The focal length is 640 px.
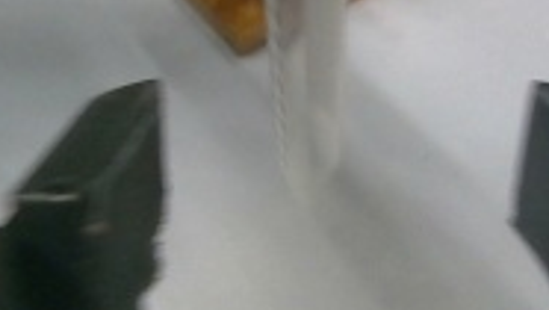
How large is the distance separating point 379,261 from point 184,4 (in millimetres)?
184

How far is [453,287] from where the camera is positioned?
0.25m

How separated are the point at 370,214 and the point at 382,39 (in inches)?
4.23

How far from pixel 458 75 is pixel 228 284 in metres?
0.16

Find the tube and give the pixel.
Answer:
[311, 19]

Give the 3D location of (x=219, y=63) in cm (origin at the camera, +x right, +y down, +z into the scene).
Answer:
(-2.8, -4.7, 32.6)

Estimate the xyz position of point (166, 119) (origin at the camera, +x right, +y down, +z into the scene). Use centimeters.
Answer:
(-5.1, -1.7, 30.4)

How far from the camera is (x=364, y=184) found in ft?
0.92

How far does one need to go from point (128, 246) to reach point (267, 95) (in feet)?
0.77

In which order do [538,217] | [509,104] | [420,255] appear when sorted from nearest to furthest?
[538,217]
[420,255]
[509,104]

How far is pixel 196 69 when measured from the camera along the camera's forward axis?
1.060 ft

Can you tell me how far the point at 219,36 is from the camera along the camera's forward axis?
1.103 ft

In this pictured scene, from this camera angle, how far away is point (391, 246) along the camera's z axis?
26.2cm

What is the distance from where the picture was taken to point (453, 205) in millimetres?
273

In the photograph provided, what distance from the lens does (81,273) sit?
0.232 feet

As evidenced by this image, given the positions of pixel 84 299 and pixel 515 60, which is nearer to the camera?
pixel 84 299

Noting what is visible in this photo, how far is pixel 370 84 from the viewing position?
316mm

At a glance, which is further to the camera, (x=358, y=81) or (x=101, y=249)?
(x=358, y=81)
